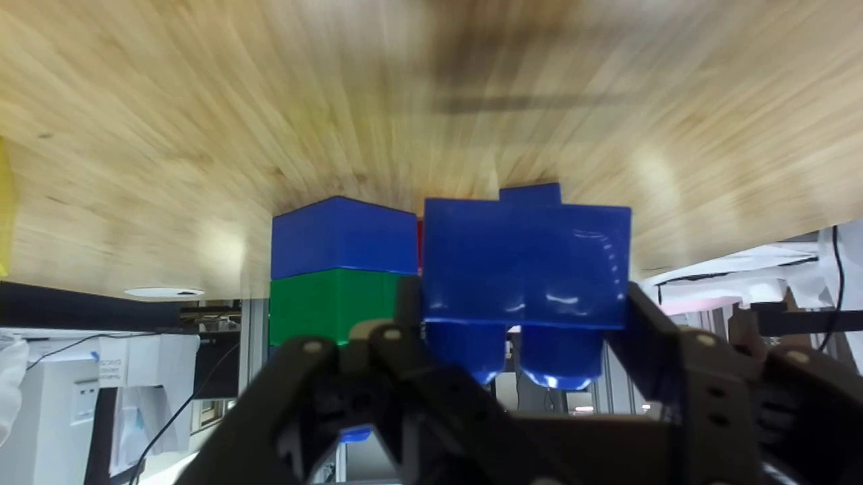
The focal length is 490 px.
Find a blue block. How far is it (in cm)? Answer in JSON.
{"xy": [526, 263], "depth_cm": 14.1}
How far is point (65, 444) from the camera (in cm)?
153.6
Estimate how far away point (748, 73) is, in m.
0.146
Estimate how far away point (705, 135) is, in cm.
19.1
